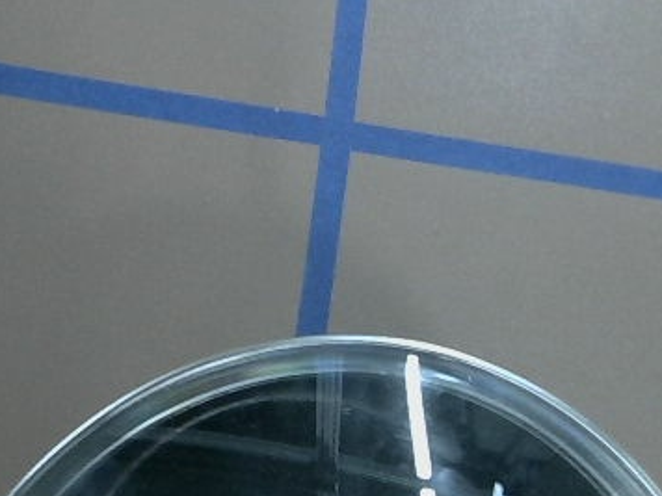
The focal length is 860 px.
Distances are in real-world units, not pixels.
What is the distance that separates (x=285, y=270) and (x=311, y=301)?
13mm

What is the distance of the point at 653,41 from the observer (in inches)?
12.20

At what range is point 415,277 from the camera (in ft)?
0.937

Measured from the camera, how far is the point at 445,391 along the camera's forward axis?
0.220 metres

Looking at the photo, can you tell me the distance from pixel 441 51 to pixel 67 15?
0.407 ft

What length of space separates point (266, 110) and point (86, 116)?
5.8cm

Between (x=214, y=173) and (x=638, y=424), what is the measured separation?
0.538ft

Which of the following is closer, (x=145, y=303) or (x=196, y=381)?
(x=196, y=381)

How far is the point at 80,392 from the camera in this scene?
265 mm

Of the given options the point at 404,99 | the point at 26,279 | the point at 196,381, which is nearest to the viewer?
the point at 196,381

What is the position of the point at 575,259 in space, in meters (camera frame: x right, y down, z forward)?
(0.083, 0.004, 0.294)

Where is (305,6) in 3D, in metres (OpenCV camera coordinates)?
(-0.008, -0.081, 0.295)

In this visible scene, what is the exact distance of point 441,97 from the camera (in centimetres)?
29.6

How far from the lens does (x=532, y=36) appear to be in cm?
30.4

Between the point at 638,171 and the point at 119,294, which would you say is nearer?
the point at 119,294

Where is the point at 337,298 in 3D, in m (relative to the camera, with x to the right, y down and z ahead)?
(0.002, 0.016, 0.281)

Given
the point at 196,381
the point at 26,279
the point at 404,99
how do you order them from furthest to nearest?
the point at 404,99 > the point at 26,279 > the point at 196,381

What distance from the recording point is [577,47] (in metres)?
0.306

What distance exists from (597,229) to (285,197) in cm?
10.7

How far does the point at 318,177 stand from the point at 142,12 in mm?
79

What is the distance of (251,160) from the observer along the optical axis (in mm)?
284

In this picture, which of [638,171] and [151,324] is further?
[638,171]

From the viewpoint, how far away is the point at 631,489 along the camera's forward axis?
0.217 m
